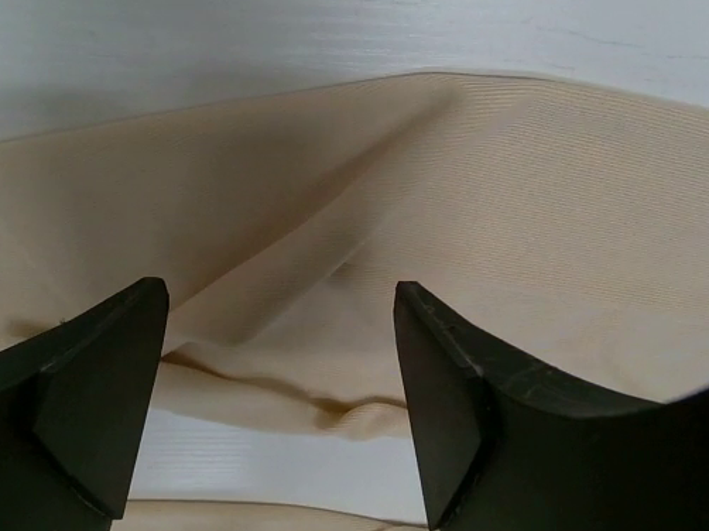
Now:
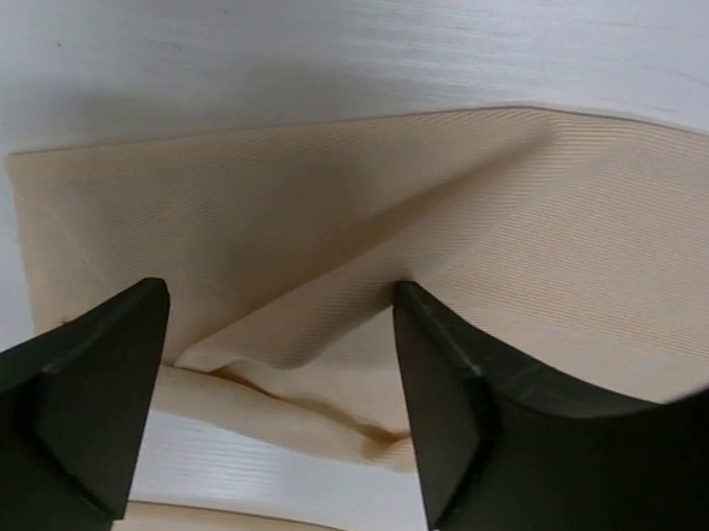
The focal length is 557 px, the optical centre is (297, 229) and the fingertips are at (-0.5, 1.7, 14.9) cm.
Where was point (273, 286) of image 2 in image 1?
[217, 265]
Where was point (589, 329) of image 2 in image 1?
[516, 283]
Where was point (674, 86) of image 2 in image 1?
[566, 44]
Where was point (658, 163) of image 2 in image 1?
[560, 117]
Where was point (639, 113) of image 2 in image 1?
[538, 71]
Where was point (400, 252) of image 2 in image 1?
[336, 219]
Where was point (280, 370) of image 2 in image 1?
[230, 349]
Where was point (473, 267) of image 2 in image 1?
[404, 228]
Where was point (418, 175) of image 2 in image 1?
[344, 144]
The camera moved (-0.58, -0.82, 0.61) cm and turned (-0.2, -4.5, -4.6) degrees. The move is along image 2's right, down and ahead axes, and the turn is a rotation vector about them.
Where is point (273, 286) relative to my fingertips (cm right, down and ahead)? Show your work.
In image 1: (217, 265)
Lens distortion: small
Without the rotation = (217, 265) rotated by (0.2, 4.5, 4.6) degrees = (259, 258)
Shift in y = 258 − 286 = -28 px
Pixels from centre = 258 − 229 = 29 px
Depth = (focal length × move down − pixels from centre × move ahead) ÷ shift = (557 × (-0.82) − 29 × 0.61) ÷ (-28) = (-456.74 − 17.69) ÷ (-28) = -474.43 ÷ (-28) = 16.9 cm
Right of the camera = (x − centre x) × depth ÷ focal length = (273 − 297) × 16.9 ÷ 557 = -0.7 cm
Down from the camera = (y − centre y) × depth ÷ focal length = (286 − 229) × 16.9 ÷ 557 = 1.7 cm
Offset = (right, down, depth) − fingertips = (-0.7, 1.7, 16.9) − (-0.5, 1.7, 14.9) = (-0.2, 0.0, 2.0) cm
Between the fingers? maybe
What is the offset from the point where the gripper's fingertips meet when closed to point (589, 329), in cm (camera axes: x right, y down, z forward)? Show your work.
In image 1: (516, 283)
Lens distortion: small
Without the rotation = (516, 283) rotated by (0.2, 4.5, 4.6) degrees = (563, 303)
Shift in x = 563 − 589 = -26 px
Pixels from centre = 563 − 297 = 266 px
Depth = (focal length × move right − pixels from centre × move ahead) ÷ shift = (557 × (-0.58) − 266 × 0.61) ÷ (-26) = (-323.06 − 162.26) ÷ (-26) = -485.32 ÷ (-26) = 18.7 cm
Right of the camera = (x − centre x) × depth ÷ focal length = (589 − 297) × 18.7 ÷ 557 = 9.8 cm
Down from the camera = (y − centre y) × depth ÷ focal length = (329 − 229) × 18.7 ÷ 557 = 3.4 cm
Offset = (right, down, depth) − fingertips = (9.8, 3.4, 18.7) − (-0.5, 1.7, 14.9) = (10.3, 1.7, 3.8) cm
Between the fingers? no
